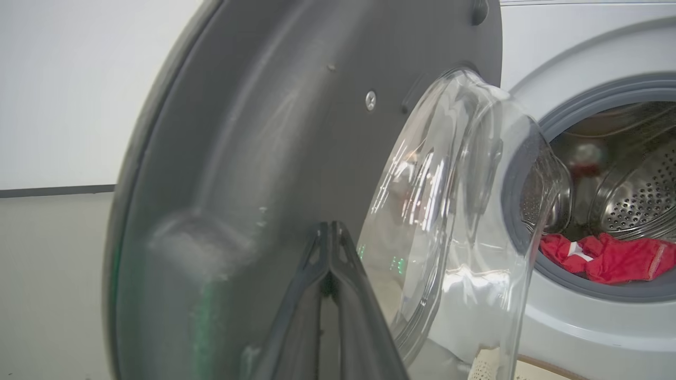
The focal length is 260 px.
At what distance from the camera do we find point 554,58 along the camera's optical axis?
32.8 centimetres

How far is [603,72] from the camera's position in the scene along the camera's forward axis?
31.1 centimetres

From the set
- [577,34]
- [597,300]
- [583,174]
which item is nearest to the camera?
[577,34]

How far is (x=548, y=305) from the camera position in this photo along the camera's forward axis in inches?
17.10

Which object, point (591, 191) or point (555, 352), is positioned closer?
point (555, 352)

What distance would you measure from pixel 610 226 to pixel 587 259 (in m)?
0.326

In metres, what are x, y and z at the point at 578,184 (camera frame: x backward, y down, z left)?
(-0.632, 0.004, -0.607)

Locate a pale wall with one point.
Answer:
(53,95)

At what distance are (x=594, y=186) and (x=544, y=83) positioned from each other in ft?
1.495

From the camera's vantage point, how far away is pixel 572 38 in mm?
309

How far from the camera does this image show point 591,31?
29.7 cm

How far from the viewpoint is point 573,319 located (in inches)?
16.45

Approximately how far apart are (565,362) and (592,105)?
0.436m

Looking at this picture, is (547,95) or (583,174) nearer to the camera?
(547,95)

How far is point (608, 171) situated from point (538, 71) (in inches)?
17.93

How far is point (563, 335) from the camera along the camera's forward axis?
16.51 inches

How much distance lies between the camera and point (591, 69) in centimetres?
31.8

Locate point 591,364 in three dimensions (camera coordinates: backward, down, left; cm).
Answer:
(-40.6, 30.7, -43.0)
